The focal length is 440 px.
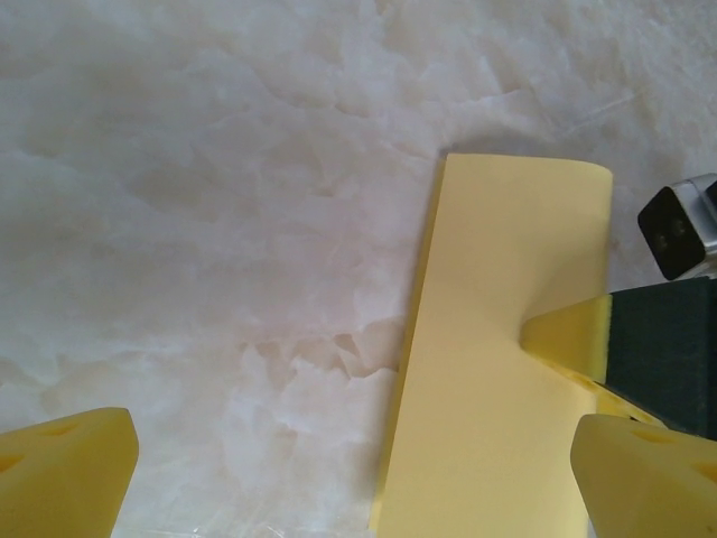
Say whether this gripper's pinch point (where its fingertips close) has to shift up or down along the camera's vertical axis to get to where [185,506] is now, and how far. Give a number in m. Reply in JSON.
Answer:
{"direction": "down", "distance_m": 0.053}

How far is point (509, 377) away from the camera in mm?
194

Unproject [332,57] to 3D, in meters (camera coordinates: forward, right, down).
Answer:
(0.216, -0.009, -0.106)

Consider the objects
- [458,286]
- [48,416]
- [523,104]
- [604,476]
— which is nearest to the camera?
[604,476]

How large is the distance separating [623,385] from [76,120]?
221 mm

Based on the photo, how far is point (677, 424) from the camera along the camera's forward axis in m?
0.15

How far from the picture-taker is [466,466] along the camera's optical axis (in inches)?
7.39

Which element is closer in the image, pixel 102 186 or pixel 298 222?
pixel 102 186

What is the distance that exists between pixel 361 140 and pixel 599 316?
5.22 inches

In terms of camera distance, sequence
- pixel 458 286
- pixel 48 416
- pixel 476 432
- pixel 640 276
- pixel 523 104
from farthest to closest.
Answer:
pixel 640 276 → pixel 523 104 → pixel 458 286 → pixel 476 432 → pixel 48 416

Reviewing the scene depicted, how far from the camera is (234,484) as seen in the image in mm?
173

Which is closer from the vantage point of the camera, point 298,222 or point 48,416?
point 48,416

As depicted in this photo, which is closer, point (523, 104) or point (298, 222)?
point (298, 222)

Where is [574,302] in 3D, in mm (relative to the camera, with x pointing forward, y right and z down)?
(204, 104, 14)

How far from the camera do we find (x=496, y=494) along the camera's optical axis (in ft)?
0.59

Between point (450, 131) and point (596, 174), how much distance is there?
0.08 m

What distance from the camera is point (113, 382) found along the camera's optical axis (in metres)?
0.16

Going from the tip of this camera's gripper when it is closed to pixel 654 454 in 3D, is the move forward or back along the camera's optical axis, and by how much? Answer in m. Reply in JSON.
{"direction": "back", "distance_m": 0.022}

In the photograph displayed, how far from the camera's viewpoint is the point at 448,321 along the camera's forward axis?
212 mm

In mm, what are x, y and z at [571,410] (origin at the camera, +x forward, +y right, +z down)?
(184, 93, 58)

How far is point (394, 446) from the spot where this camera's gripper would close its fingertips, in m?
0.12

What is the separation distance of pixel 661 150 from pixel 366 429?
13.87 inches

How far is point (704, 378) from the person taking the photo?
0.502 ft

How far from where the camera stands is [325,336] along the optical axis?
0.652ft

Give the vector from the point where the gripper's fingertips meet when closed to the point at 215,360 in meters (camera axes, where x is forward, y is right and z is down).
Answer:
(0.081, -0.054, 0.000)

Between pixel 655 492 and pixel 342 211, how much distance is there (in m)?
0.16

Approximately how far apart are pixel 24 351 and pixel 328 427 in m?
0.12
